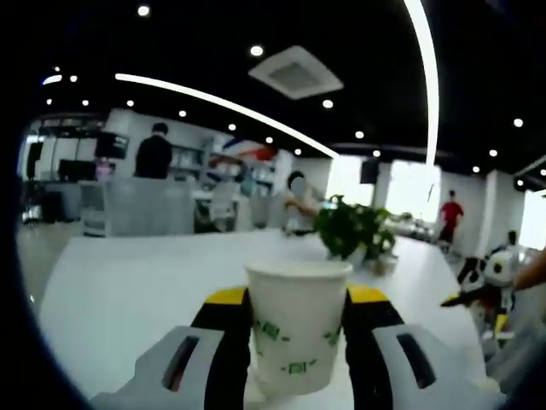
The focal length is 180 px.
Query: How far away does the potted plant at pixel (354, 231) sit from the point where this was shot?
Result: 25 in.
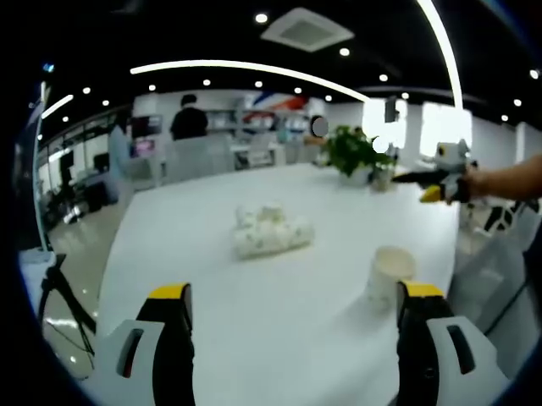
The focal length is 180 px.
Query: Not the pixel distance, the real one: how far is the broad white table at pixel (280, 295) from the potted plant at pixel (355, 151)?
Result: 28 in.
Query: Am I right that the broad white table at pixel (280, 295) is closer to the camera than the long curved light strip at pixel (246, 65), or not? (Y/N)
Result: Y.
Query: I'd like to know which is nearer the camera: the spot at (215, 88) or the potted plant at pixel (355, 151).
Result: The potted plant at pixel (355, 151).
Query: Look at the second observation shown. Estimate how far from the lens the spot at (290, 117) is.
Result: 218 in.
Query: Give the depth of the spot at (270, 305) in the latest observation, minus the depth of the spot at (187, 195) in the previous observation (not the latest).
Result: -22 in.
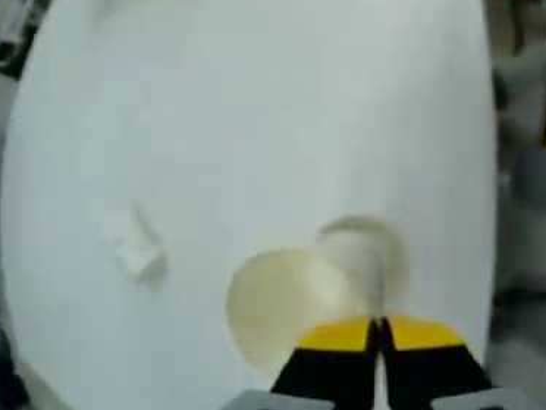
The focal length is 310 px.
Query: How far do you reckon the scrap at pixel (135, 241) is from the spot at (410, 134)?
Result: 13 in.
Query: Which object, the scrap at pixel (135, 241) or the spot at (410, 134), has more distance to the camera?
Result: The scrap at pixel (135, 241).
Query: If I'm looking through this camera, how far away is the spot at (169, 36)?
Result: 17 in.
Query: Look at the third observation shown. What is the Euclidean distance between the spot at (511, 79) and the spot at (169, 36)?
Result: 19 in.
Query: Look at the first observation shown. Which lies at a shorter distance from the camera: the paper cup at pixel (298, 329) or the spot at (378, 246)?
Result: The paper cup at pixel (298, 329).
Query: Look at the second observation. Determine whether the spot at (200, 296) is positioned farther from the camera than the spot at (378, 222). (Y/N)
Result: N.
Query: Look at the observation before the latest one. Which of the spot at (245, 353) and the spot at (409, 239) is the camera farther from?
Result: The spot at (409, 239).
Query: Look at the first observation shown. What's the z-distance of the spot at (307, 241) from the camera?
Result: 43 in.
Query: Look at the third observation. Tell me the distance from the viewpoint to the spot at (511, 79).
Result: 10 in.
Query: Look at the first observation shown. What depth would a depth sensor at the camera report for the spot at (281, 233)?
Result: 47 in.
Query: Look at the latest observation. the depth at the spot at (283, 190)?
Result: 13 in.
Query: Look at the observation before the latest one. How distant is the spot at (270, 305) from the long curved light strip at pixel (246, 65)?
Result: 164 in.
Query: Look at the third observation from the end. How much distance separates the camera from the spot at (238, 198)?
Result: 111 in.
